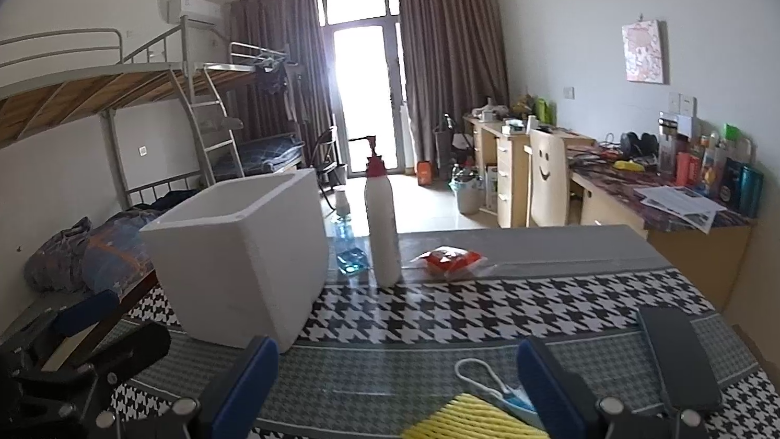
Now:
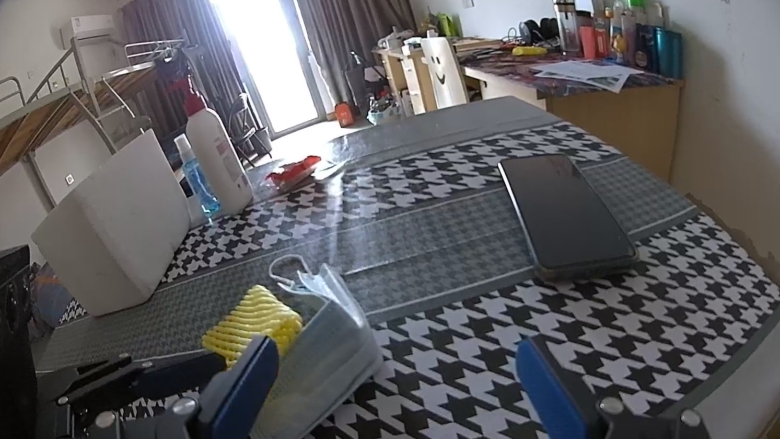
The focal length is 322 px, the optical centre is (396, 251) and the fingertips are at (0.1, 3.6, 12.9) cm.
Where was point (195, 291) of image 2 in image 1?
[359, 365]
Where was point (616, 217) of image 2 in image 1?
[712, 370]
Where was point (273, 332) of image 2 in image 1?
out of view
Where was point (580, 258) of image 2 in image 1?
[693, 403]
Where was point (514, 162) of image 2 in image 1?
[649, 311]
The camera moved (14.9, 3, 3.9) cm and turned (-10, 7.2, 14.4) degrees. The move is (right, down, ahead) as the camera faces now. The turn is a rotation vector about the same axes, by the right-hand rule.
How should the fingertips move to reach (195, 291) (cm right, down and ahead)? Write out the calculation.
Match in image 1: (359, 365)
Lens distortion: too large to triangulate
Depth ~ 27.5 cm
Right of the camera ~ -20.2 cm
Down from the camera ~ 4.0 cm
Offset = (right, down, depth) - fingertips = (-20.2, 4.0, 27.5) - (0.1, 3.6, 12.9) = (-20.3, 0.4, 14.6) cm
Would closing now pinch that exact spot? no
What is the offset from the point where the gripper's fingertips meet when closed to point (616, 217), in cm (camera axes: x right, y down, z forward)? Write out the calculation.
Match in image 1: (712, 370)
Lens distortion: too large to triangulate
Depth ~ 19.5 cm
Right of the camera ~ 16.2 cm
Down from the camera ~ -2.5 cm
Offset = (right, down, depth) - fingertips = (16.2, -2.5, 19.5) - (0.1, 3.6, 12.9) = (16.1, -6.1, 6.6) cm
Would closing now pinch that exact spot? no
